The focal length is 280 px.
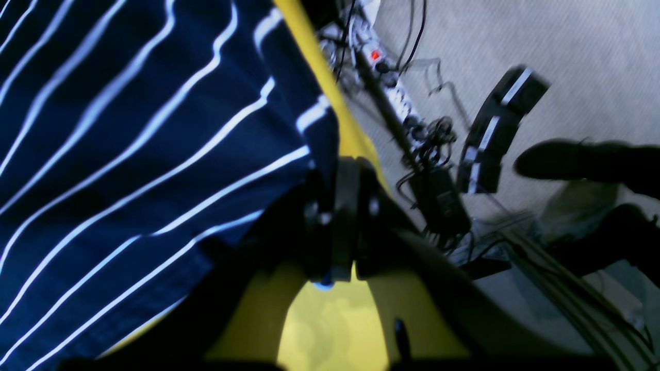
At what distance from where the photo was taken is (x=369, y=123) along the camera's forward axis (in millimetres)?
902

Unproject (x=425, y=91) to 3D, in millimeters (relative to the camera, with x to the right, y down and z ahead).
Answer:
(272, -295, 851)

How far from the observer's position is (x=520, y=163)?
880mm

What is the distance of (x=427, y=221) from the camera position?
2.819 ft

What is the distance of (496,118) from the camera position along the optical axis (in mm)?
811

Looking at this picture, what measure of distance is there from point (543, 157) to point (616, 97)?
0.862 feet

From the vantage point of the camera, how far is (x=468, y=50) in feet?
2.65

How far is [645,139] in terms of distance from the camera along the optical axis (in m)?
0.85

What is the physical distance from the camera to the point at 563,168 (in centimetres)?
85.8

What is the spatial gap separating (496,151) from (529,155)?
0.12 meters

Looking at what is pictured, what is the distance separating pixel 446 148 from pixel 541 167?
1.063ft

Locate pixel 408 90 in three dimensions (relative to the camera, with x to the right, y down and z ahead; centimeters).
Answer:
(22.0, -29.8, 85.0)

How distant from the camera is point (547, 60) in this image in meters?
0.80

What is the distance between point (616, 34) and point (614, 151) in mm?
324

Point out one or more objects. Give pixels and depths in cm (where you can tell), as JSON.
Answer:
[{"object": "white power strip", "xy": [391, 88], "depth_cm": 75.1}, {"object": "grey carpet", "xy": [567, 61], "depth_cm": 79.6}, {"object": "T-shirt", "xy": [129, 170]}]
